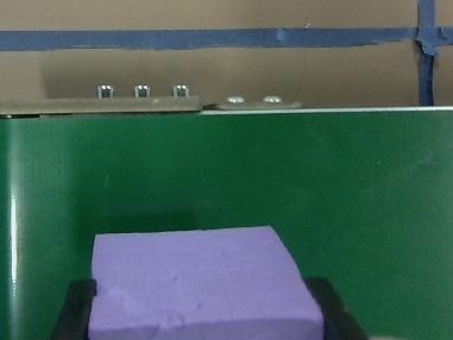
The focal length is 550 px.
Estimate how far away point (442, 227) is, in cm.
20.9
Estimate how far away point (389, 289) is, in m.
0.206
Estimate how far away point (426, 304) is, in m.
0.208
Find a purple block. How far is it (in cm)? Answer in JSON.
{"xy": [207, 313], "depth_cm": 13.6}
